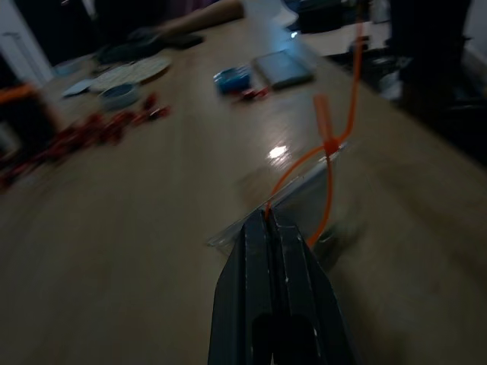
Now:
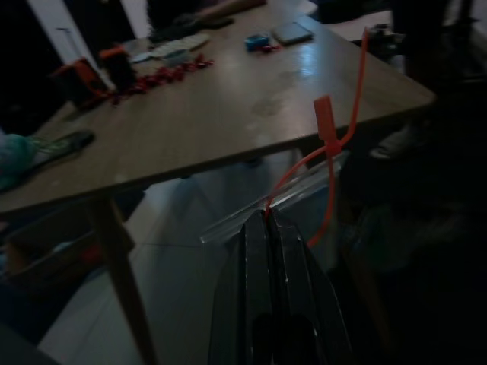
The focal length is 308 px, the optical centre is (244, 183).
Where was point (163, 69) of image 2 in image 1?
[96, 118]
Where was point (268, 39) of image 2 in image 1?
[249, 76]
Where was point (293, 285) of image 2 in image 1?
on the gripper
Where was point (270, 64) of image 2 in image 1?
[253, 124]
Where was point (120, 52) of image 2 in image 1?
[26, 93]
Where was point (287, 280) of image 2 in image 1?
on the gripper
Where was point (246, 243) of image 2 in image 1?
on the gripper
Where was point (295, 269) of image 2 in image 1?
on the gripper
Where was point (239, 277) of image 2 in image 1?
on the gripper
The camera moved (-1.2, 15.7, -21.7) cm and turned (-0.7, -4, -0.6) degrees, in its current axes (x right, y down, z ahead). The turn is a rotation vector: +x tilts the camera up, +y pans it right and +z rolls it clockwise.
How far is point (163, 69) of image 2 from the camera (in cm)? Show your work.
In image 1: (96, 118)
Lens distortion: small
With the camera's turn undone = (96, 118) rotated by (0.7, 4, 0.6) degrees = (122, 115)
Parallax in y = 115 − 69 = 46 px
Pixels from centre = 115 − 183 = -68 px
Depth = (focal length × move down − pixels from centre × move ahead) / parallax = (308 × 15.7 − (-68) × (-21.7)) / 46 = (4835.6 − 1475.6) / 46 = 3360 / 46 = 73.0 cm
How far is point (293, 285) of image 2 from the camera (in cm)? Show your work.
In image 1: it moves with the camera, so can't triangulate
Estimated depth ≈ 7.3 cm
